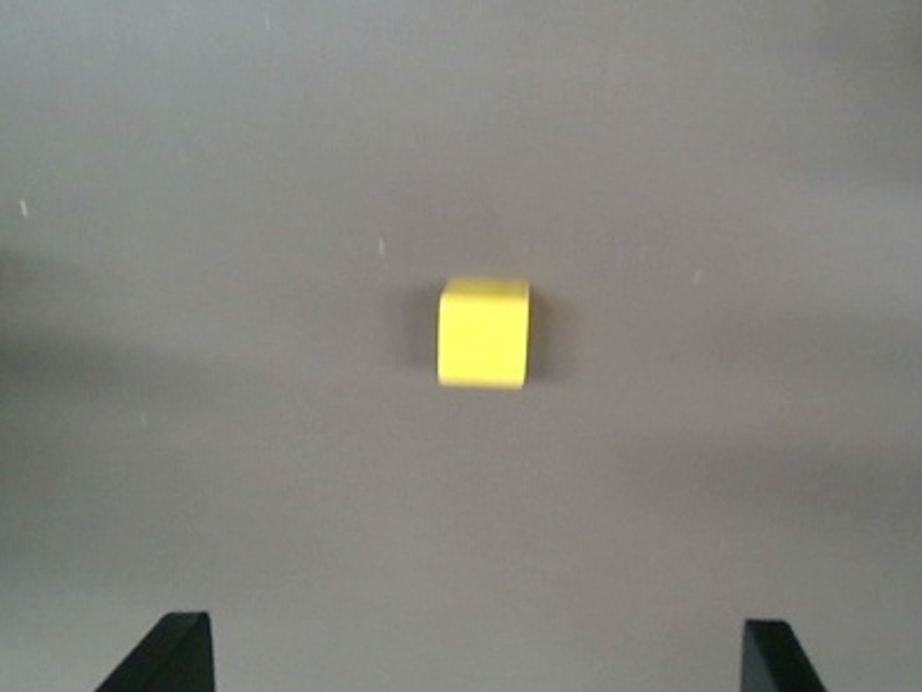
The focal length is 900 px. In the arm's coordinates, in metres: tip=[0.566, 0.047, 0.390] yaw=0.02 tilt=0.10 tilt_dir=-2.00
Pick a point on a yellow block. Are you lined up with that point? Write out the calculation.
Yellow block: at (485, 334)
Where the gripper would land: (548, 281)
Error right in the picture ~ -0.033 m
Error up in the picture ~ -0.020 m
Picture right, in the arm's axes = (cos(yaw), sin(yaw)) = (cos(0.02), sin(0.02)) = (1.000, 0.020)
Picture up, in the arm's axes = (-sin(yaw), cos(yaw)) = (-0.020, 1.000)
Move = error right * picture right + error up * picture up = -0.033 * (1.000, 0.020) + (-0.020) * (-0.020, 1.000) = (-0.033, -0.021) m
Goal = tip + move = (0.566, 0.047) + (-0.033, -0.021) = (0.533, 0.026) m
Length of the move = sqrt((-0.033)**2 + (-0.021)**2) = 0.039 m
Lined up (within 0.02 m)? 0.039 >= 0.02, so no
